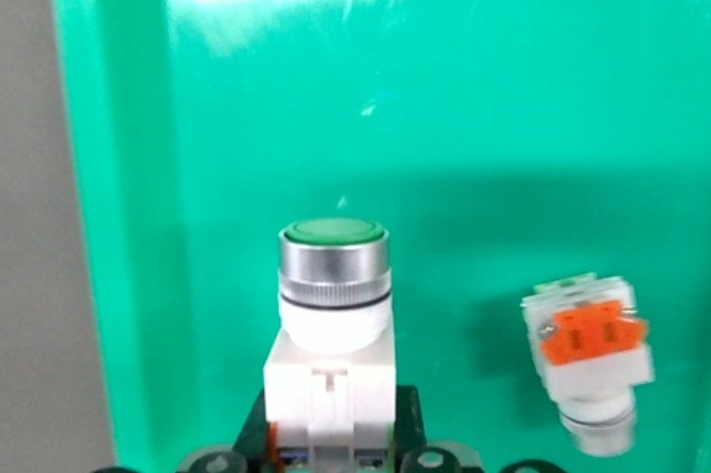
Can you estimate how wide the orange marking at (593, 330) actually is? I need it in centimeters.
1.8 centimeters
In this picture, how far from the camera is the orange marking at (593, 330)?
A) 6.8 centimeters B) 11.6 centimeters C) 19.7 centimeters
C) 19.7 centimeters
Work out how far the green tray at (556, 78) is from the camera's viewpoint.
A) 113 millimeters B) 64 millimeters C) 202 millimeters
C) 202 millimeters
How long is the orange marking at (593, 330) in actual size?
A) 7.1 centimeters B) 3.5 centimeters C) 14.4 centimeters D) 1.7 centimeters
B) 3.5 centimeters
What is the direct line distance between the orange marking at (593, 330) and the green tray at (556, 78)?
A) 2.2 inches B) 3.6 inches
B) 3.6 inches
